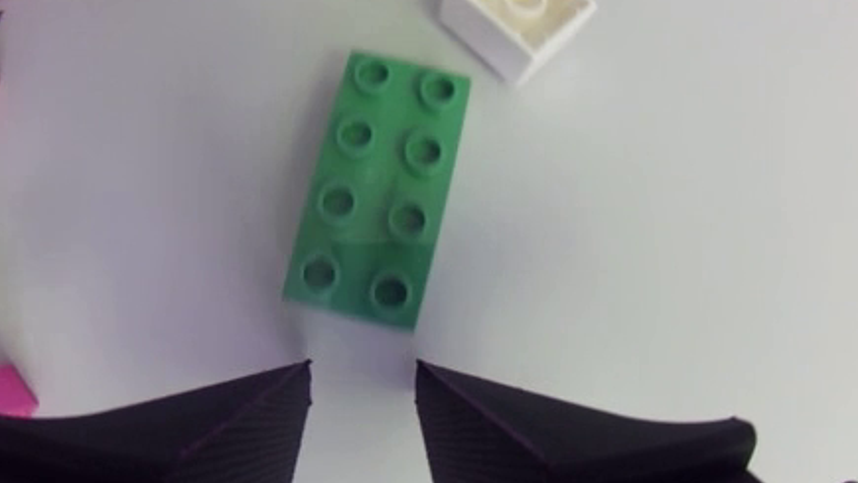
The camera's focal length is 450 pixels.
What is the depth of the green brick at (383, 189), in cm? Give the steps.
Actual size ≈ 3.0 cm
Edges: (315, 173), (445, 205)
Size in the image = √((445 - 315)² + (205 - 173)²) = 134 px
Depth = focal length · actual size / size in the image = 450 · 3.0 / 134 = 10.1 cm
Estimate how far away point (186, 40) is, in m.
0.126
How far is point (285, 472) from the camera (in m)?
0.090
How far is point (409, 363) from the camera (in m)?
0.117
